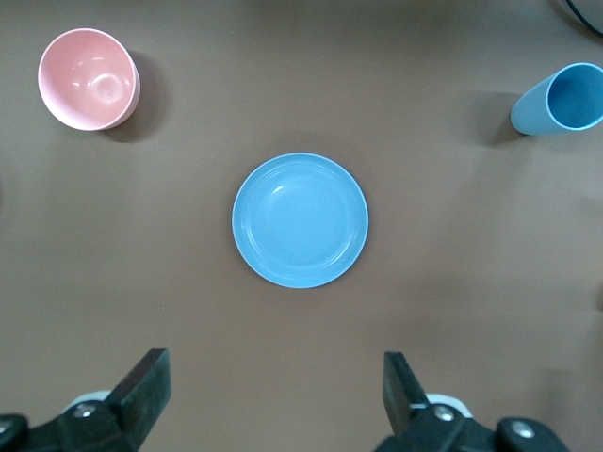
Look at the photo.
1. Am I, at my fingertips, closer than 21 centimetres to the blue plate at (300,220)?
no
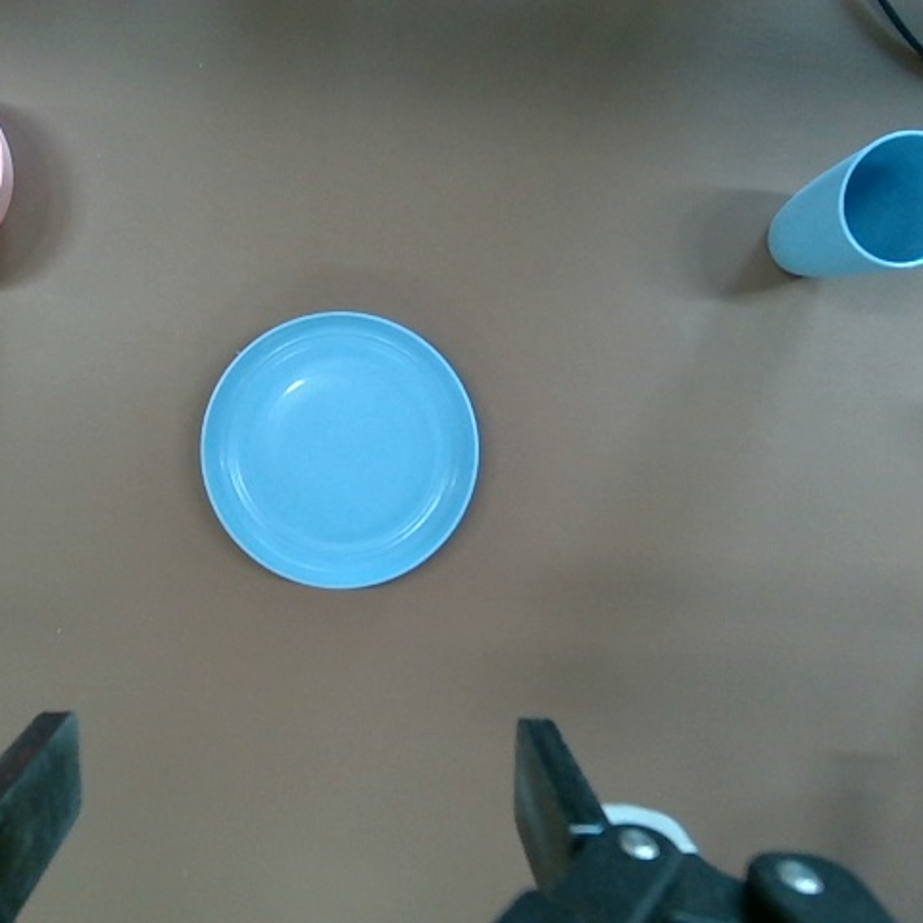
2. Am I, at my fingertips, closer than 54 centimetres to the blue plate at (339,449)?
yes
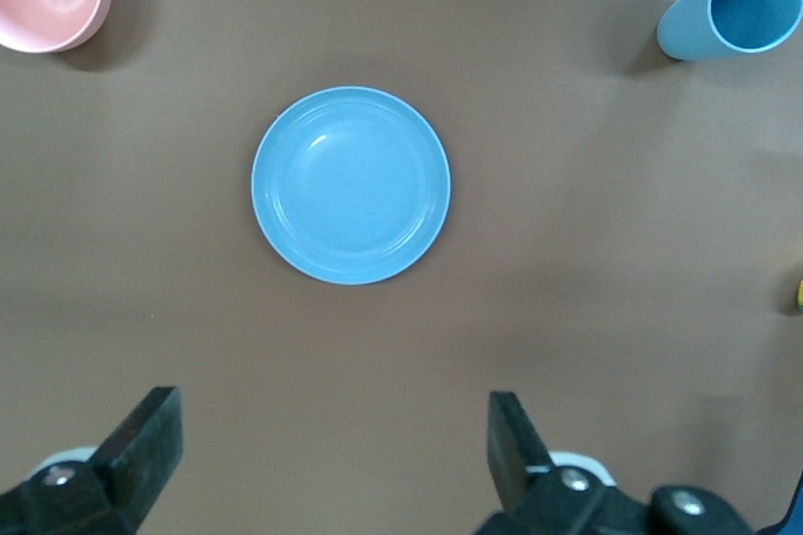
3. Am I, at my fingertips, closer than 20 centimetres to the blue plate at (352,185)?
no
